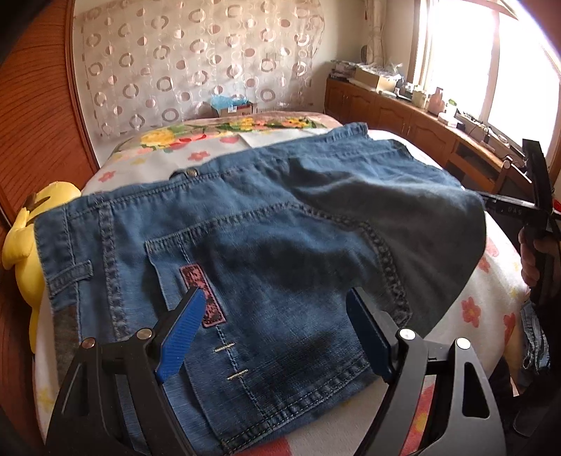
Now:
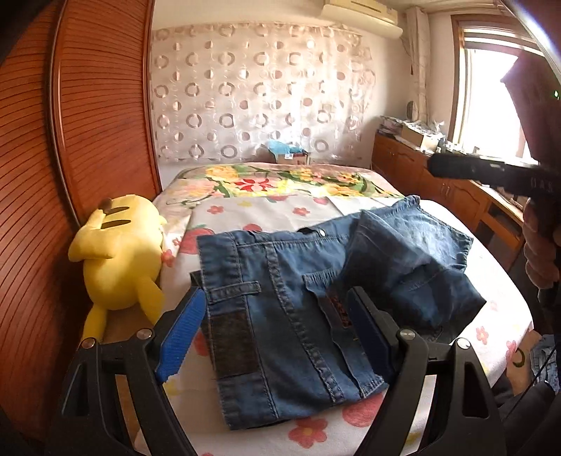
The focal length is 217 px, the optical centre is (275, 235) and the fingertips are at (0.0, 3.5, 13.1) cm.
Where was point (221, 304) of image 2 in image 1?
[58, 298]
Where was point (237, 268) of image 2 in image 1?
[69, 246]
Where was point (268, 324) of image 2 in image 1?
[95, 322]
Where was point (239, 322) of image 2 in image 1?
[71, 320]
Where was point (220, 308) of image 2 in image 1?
[58, 302]
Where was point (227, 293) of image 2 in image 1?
[61, 282]
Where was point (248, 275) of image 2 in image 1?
[80, 254]
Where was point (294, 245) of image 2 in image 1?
[143, 199]
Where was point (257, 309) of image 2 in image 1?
[88, 300]
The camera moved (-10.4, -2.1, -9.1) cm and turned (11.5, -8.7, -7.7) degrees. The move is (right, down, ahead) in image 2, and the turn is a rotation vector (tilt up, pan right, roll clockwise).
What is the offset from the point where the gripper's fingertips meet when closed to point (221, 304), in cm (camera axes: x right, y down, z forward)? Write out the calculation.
In image 1: (58, 298)
Lens distortion: too large to triangulate
Depth ≈ 20.2 cm
Right of the camera ≈ -5.4 cm
Down from the camera ≈ 6.9 cm
From the fingertips = (right, down, depth) − fingertips = (-5.4, 6.9, 20.2) − (0.0, 3.5, 13.1) = (-5.4, 3.4, 7.1) cm
Between the fingers? no
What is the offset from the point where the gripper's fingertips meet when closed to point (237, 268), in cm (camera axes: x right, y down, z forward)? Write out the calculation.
In image 1: (69, 246)
Lens distortion: too large to triangulate
Depth ≈ 22.3 cm
Right of the camera = (x − centre x) × depth ÷ focal length = (237 − 275) × 22.3 ÷ 217 = -3.9 cm
Down from the camera = (y − centre y) × depth ÷ focal length = (268 − 235) × 22.3 ÷ 217 = 3.4 cm
From the fingertips = (right, down, depth) − fingertips = (-3.9, 3.4, 22.3) − (0.0, 3.5, 13.1) = (-3.9, -0.1, 9.2) cm
Between the fingers? no
